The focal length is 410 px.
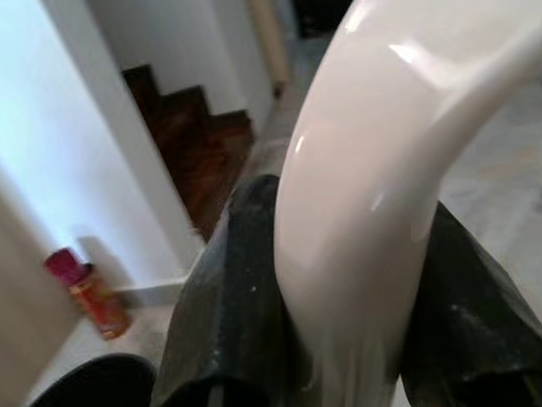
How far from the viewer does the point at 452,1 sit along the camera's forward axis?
0.061 m

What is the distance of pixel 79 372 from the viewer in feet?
2.729

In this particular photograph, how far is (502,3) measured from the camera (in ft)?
0.186

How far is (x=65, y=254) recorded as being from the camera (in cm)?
109.4

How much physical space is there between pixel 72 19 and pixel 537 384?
3.464 feet

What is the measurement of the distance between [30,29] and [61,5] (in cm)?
8.3

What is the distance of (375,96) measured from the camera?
0.066 m

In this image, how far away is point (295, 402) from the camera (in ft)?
0.226

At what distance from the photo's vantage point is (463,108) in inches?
2.36

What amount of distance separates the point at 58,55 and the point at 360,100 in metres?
0.990

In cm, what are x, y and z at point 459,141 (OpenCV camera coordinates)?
(3.0, -1.0, 6.4)

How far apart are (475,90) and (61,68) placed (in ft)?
3.311

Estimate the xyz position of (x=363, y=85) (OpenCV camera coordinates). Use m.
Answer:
(0.016, -0.020, 0.068)

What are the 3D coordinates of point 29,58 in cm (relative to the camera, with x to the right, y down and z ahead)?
(-52.8, -31.8, 90.0)

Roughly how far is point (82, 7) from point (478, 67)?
1.074 meters

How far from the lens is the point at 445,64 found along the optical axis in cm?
6.1

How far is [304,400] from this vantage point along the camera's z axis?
68 millimetres
